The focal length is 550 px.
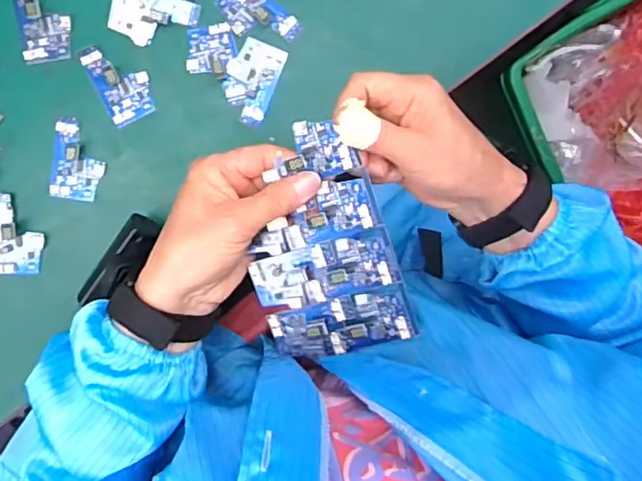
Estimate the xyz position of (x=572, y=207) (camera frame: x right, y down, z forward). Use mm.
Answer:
(174, -23, 381)

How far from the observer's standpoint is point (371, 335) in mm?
363

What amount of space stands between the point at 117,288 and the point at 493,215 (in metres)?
0.25

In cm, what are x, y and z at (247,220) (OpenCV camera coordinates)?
(-4.3, -1.1, 32.1)

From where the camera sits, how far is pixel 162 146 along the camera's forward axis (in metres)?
0.41

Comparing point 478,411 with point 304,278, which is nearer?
point 478,411

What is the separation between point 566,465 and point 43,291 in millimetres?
365

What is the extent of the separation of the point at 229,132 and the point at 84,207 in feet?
0.40

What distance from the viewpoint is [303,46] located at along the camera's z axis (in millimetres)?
409

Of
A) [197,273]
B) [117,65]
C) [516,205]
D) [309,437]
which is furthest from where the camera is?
[117,65]

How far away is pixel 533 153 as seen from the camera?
0.60 m

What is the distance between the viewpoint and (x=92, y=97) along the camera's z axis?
0.40 m

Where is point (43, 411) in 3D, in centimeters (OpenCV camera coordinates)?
(-16.9, 10.4, 33.6)

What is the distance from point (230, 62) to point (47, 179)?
15.9 centimetres

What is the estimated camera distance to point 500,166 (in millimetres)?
349

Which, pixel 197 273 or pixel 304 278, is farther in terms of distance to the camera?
pixel 304 278

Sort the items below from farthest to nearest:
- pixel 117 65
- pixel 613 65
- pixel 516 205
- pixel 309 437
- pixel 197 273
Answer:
pixel 613 65
pixel 117 65
pixel 516 205
pixel 197 273
pixel 309 437

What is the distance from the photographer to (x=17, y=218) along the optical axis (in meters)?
0.40

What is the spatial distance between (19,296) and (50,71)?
167mm

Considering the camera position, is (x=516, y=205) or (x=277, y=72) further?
(x=277, y=72)

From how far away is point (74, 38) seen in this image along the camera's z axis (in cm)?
39.4

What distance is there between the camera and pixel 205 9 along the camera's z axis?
39.9 centimetres

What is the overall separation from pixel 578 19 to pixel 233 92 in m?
0.41
